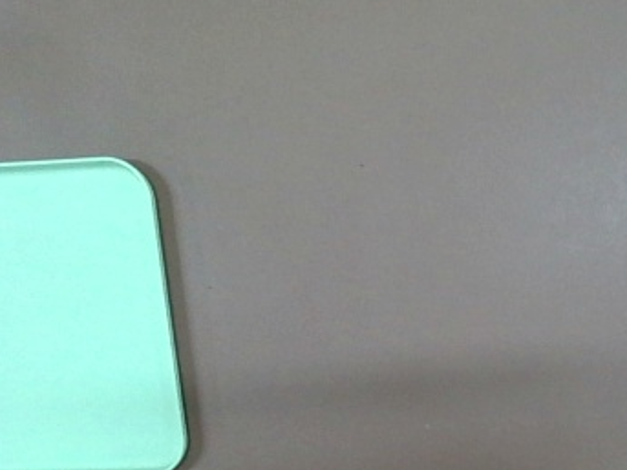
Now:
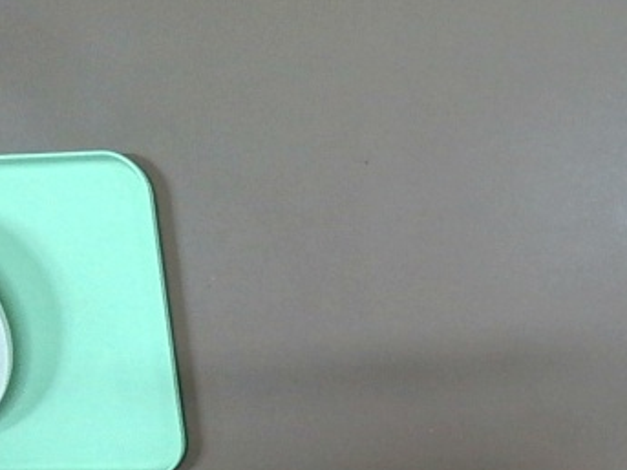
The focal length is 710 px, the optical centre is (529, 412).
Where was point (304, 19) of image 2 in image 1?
[300, 27]
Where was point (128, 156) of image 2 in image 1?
[131, 161]
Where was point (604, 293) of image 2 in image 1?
[594, 289]
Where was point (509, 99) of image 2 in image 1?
[499, 102]
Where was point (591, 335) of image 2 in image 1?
[582, 331]
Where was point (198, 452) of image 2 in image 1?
[199, 450]
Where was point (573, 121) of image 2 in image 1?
[561, 123]
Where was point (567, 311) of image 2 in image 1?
[559, 308]
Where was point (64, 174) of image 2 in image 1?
[67, 180]
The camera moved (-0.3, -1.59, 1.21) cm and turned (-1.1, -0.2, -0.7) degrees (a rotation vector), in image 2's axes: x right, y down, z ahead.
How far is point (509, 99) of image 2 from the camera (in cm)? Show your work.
Same point in image 1: (499, 102)
Lens distortion: small
Corrected for the turn = (499, 102) rotated by (1.1, 0.2, 0.7) degrees = (505, 85)
Disparity in y = 85 - 99 = -14 px
Pixels from centre = 85 - 412 = -327 px
Depth = (focal length * move down - pixels from centre * move ahead) / disparity = (710 * (-1.59) - (-327) * 1.21) / (-14) = (-1128.9 - (-395.67)) / (-14) = -733.23 / (-14) = 52.4 cm
